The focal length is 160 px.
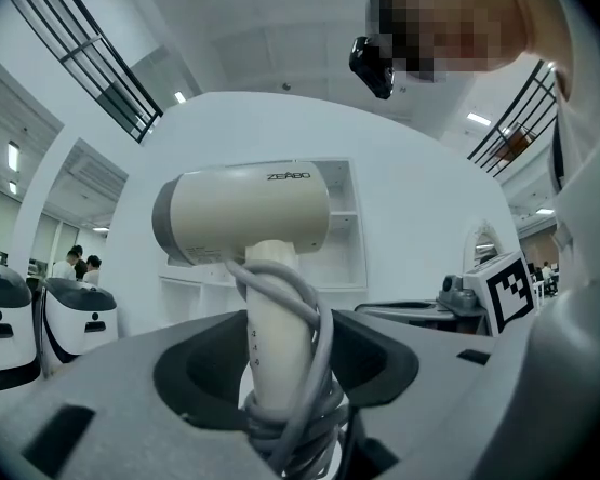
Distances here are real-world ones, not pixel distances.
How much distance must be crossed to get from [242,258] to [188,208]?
48 millimetres

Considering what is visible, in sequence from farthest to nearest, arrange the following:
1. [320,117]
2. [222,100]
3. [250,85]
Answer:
1. [250,85]
2. [222,100]
3. [320,117]

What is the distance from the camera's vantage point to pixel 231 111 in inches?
53.46

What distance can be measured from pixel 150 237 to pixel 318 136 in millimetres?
1587

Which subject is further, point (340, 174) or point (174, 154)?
point (174, 154)

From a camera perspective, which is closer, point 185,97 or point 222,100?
point 222,100

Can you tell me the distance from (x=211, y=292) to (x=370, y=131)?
5.303 ft

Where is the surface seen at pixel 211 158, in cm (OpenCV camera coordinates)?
(-75.2, -69.9, 117.4)

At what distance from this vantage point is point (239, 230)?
9.5cm

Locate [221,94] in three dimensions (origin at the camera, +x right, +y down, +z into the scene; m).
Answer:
(-1.007, -1.920, 1.529)

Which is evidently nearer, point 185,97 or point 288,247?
point 288,247

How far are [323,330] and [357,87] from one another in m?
5.382

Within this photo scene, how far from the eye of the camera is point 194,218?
89 millimetres

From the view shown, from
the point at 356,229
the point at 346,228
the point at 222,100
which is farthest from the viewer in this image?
the point at 222,100

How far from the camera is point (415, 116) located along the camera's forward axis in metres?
3.643

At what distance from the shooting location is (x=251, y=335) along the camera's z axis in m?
0.085

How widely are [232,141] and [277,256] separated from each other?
1.529 metres

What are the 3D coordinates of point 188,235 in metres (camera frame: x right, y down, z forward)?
(-0.071, -0.002, 0.090)

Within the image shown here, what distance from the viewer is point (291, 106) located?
51.19 inches

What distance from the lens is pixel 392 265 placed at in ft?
2.863

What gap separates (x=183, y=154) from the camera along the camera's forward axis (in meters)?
1.239

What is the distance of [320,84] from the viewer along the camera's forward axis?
3203 mm

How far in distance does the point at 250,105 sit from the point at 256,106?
3.68 inches
